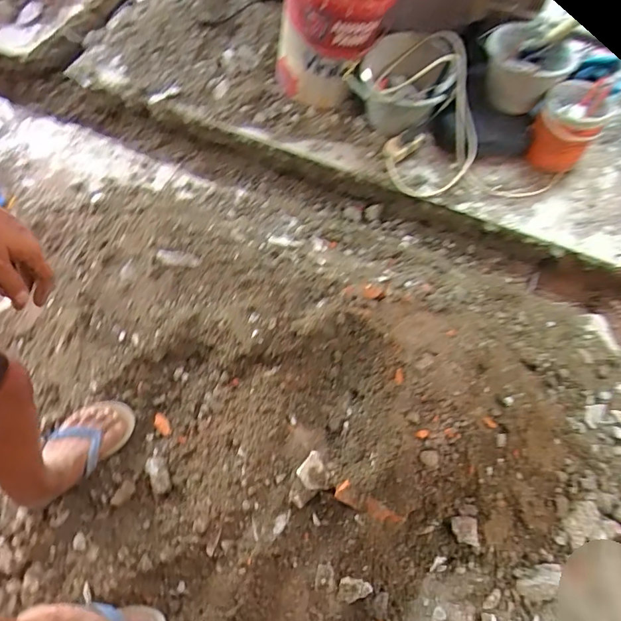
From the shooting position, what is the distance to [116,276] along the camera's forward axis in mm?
1024

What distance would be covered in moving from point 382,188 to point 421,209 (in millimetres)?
145

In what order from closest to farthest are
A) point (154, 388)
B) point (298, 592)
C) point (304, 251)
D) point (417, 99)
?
point (298, 592) < point (154, 388) < point (304, 251) < point (417, 99)

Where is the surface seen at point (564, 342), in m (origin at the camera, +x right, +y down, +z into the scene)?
(0.659, 0.082, 1.198)

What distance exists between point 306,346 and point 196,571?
1.550 feet

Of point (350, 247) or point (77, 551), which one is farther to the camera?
point (350, 247)

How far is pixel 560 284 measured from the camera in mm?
1502

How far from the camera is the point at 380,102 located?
55.40 inches

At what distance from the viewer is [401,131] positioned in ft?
4.866

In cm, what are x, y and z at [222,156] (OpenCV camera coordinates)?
(-31.0, -54.4, 163.0)

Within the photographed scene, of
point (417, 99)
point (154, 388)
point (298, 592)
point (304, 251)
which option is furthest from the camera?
point (417, 99)

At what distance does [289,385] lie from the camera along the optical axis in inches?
35.96

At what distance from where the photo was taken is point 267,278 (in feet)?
3.258

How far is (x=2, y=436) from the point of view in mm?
576

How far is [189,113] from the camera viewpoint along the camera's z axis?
1563 mm

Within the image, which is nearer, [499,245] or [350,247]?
[350,247]

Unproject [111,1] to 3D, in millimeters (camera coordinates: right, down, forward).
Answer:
(-831, -1292, 1934)

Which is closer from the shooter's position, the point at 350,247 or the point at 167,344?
the point at 167,344

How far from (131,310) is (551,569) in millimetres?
1014

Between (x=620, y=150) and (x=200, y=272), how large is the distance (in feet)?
5.048

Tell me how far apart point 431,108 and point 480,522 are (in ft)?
3.900

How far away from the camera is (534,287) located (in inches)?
58.95

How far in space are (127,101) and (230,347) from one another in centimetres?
114.5
